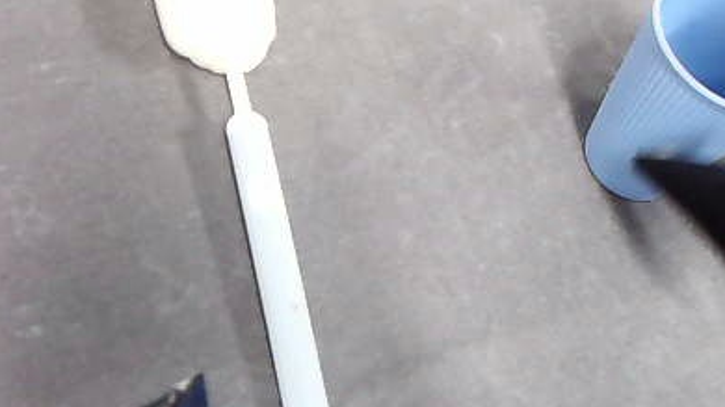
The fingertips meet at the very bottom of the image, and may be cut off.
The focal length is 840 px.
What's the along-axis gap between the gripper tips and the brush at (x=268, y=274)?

22.5 cm

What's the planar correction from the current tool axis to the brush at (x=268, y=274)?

Left by 8.9 cm; down by 7.3 cm

